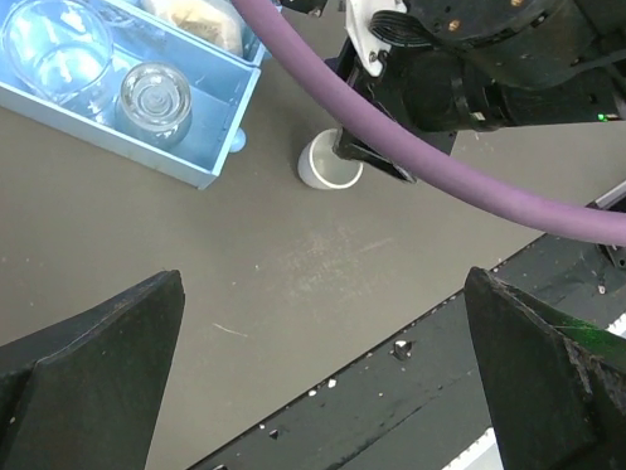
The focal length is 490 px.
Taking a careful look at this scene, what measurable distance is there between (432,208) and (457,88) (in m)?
0.205

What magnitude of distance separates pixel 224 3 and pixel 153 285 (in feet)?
0.906

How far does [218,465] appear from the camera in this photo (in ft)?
1.162

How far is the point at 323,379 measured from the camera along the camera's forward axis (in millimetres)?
387

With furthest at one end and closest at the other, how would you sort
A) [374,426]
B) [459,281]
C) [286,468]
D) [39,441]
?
[459,281]
[374,426]
[286,468]
[39,441]

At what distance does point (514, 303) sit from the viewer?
111 mm

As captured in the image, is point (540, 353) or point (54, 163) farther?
point (54, 163)

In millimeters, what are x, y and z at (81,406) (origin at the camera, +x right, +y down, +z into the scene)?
(-42, 31, 90)

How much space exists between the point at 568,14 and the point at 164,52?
0.257 metres

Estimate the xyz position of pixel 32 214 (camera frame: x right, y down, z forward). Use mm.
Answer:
(-188, -13, 328)

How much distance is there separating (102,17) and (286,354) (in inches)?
10.44

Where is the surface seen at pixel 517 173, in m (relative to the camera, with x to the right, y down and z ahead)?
(0.199, -0.060, 0.475)

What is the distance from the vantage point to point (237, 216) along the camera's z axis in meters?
0.376

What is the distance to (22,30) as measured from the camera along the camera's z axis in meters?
0.291

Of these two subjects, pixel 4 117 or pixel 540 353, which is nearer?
pixel 540 353

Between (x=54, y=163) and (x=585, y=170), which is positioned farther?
(x=585, y=170)

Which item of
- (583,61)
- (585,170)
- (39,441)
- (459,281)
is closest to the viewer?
(39,441)

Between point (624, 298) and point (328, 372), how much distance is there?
334mm

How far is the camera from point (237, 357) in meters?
0.366

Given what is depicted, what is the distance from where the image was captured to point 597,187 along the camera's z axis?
51.2cm

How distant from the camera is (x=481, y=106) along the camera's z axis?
0.240 m

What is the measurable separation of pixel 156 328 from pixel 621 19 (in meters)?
0.173

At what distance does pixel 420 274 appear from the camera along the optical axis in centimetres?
42.6
